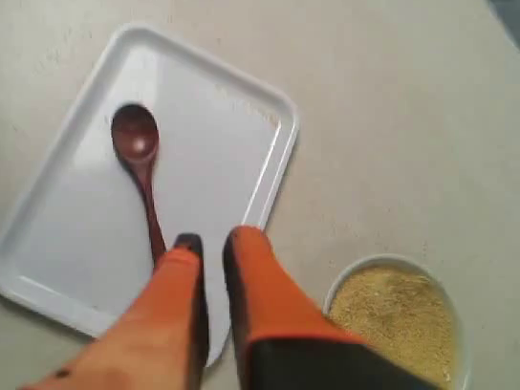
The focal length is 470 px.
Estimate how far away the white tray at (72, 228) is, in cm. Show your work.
Real span ~ 25.6 cm
Edges: (90, 336), (216, 60)
Span in the image = sqrt((216 - 90)**2 + (336 - 60)**2) = 303 px
Distance = focal length * real span / span in the image = 470 * 25.6 / 303 = 39.7 cm
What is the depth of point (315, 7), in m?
0.504
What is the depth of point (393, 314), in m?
0.379
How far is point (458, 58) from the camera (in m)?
0.529
